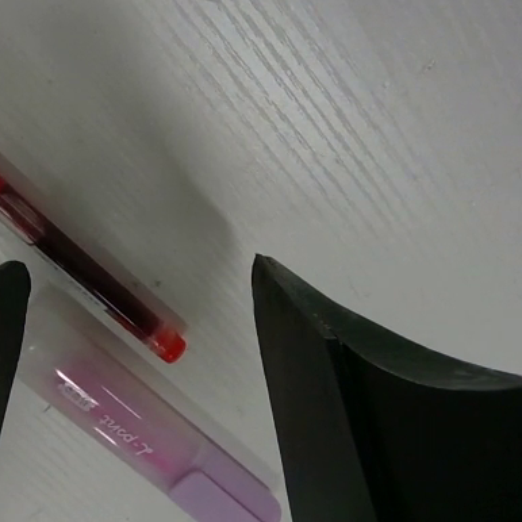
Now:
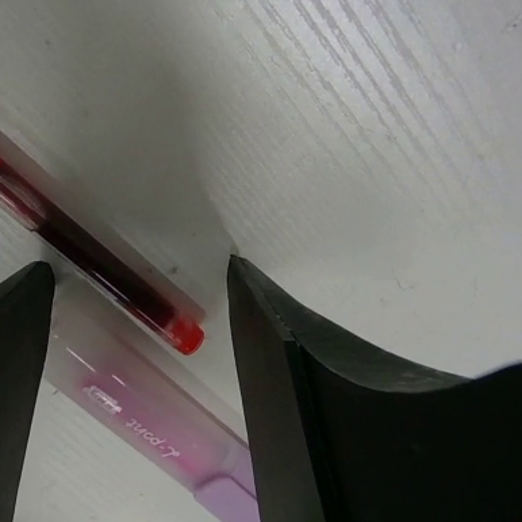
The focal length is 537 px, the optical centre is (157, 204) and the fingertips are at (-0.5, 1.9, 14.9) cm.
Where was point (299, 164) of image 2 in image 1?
[263, 184]
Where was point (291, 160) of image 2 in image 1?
[256, 181]
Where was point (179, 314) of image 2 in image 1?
[163, 324]
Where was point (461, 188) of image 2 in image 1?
[402, 205]
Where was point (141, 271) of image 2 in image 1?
[128, 284]
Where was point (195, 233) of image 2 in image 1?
[175, 249]
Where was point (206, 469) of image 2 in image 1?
[178, 466]
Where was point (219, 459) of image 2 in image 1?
[191, 454]
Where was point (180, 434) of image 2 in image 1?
[154, 432]
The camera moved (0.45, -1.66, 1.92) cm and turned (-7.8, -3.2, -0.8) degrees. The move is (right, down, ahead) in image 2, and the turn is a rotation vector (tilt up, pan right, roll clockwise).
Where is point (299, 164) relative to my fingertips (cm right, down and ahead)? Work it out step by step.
Match in image 1: (263, 184)
Lens distortion: small
With the camera's turn undone = (263, 184) rotated by (7.8, 3.2, 0.8) degrees = (297, 111)
Parallax in y = 111 − 164 = -53 px
Pixels from centre = 111 − 204 = -93 px
Depth = (focal length × move down − pixels from centre × move ahead) / parallax = (537 × (-1.66) − (-93) × 1.92) / (-53) = (-891.42 − (-178.56)) / (-53) = -712.86 / (-53) = 13.5 cm
Right of the camera = (x − centre x) × depth / focal length = (299 − 157) × 13.5 / 537 = 3.6 cm
Down from the camera = (y − centre y) × depth / focal length = (164 − 204) × 13.5 / 537 = -1.0 cm
From the fingertips = (right, down, depth) − fingertips = (3.6, -1.0, 13.5) − (-0.5, 1.9, 14.9) = (4.1, -2.9, -1.4) cm
Is that point where the fingertips would close? no
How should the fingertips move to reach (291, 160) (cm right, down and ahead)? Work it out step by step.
Match in image 1: (256, 181)
Lens distortion: small
With the camera's turn undone = (256, 181) rotated by (7.8, 3.2, 0.8) degrees = (290, 108)
Parallax in y = 108 − 160 = -52 px
Pixels from centre = 108 − 204 = -96 px
Depth = (focal length × move down − pixels from centre × move ahead) / parallax = (537 × (-1.66) − (-96) × 1.92) / (-52) = (-891.42 − (-184.32)) / (-52) = -707.1 / (-52) = 13.6 cm
Right of the camera = (x − centre x) × depth / focal length = (291 − 157) × 13.6 / 537 = 3.4 cm
Down from the camera = (y − centre y) × depth / focal length = (160 − 204) × 13.6 / 537 = -1.1 cm
From the fingertips = (right, down, depth) − fingertips = (3.4, -1.1, 13.6) − (-0.5, 1.9, 14.9) = (3.9, -3.0, -1.3) cm
Is that point where the fingertips would close? no
